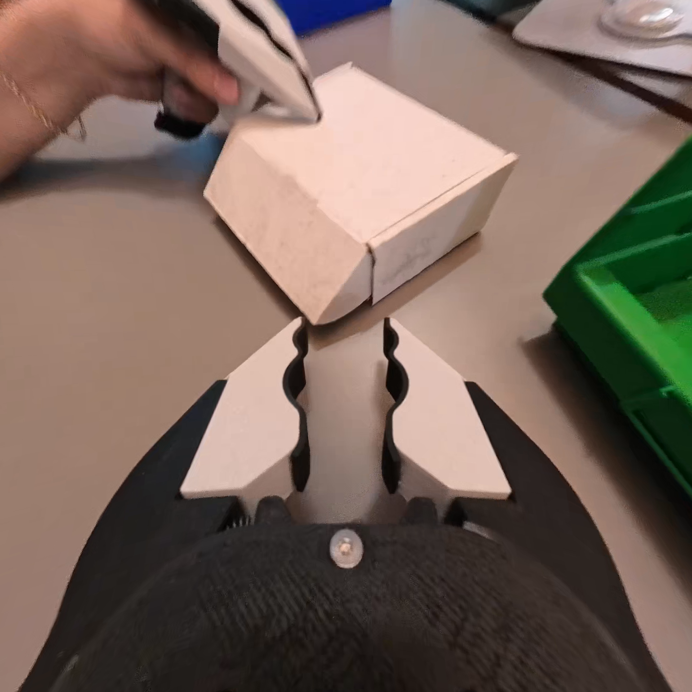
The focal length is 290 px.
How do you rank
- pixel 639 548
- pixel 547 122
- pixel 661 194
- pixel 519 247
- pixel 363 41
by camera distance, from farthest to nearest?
pixel 363 41 → pixel 547 122 → pixel 519 247 → pixel 639 548 → pixel 661 194

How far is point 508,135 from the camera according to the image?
25.7 centimetres

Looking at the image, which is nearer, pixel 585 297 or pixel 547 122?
pixel 585 297

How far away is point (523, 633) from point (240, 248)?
0.241 meters

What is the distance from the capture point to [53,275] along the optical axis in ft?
0.747

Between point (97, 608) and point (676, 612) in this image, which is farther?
point (676, 612)

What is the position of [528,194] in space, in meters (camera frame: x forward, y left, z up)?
(0.225, -0.141, 0.117)

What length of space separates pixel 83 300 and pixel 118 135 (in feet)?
0.700

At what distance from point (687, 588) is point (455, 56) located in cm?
46.6

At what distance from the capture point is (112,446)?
0.546 ft

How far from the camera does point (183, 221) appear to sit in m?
0.242

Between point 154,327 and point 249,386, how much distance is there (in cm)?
15.2

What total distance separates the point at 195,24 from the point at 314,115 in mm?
75

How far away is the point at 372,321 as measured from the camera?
188mm

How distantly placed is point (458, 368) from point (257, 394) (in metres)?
0.124

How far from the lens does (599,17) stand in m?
0.316

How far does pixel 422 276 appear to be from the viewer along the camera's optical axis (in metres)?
0.200

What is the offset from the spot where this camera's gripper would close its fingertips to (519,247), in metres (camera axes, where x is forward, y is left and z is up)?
(0.052, -0.122, 0.055)

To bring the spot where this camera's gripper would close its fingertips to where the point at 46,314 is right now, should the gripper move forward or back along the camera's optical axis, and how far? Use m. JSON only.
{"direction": "forward", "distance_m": 0.059}

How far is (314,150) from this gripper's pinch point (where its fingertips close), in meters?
0.113

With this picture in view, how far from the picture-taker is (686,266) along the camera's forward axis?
0.540ft

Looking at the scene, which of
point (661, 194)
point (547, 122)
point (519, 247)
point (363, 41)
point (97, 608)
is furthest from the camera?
point (363, 41)

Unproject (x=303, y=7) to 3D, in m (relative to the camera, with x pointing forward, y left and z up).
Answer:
(0.348, 0.051, 0.406)

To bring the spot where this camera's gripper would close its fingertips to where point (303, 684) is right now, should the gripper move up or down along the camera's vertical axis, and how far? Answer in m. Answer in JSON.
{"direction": "down", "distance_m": 0.058}

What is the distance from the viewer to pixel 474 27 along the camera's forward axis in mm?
345

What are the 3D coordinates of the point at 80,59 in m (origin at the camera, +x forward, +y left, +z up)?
(0.209, 0.192, 0.207)

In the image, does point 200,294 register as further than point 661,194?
Yes
